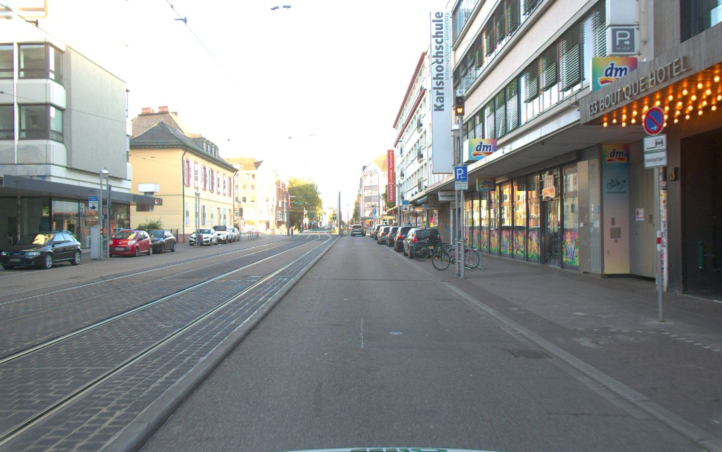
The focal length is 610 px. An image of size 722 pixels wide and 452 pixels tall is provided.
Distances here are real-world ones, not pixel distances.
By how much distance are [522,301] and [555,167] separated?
8641 millimetres

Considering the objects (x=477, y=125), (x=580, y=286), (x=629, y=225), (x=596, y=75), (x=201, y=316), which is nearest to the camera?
(x=201, y=316)

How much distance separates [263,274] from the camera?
19053 millimetres

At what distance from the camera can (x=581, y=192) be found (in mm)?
17485

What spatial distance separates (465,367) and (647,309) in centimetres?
544

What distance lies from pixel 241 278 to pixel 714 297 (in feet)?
39.0

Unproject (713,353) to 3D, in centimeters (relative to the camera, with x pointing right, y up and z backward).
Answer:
(416, -150, -728)

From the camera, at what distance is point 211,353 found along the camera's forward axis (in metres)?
7.00

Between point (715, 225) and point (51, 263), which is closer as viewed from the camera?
point (715, 225)

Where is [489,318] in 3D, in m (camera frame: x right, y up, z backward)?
(2.16, -1.62, -10.72)

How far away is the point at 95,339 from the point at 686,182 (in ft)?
36.8

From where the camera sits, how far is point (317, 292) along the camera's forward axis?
47.1 ft

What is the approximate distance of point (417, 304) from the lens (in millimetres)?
12486

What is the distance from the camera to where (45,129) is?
127 feet

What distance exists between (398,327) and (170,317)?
3.75 meters

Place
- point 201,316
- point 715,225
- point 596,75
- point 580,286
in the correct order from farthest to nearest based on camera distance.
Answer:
point 580,286, point 596,75, point 715,225, point 201,316

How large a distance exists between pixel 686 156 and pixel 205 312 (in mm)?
9899

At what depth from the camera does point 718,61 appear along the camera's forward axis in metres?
8.14

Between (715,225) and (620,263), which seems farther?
(620,263)

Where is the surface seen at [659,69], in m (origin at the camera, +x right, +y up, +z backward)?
(4.63, 2.30, -9.61)

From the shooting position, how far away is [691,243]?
12.3m

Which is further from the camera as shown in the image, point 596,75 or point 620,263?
point 620,263

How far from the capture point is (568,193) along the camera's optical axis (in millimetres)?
18817
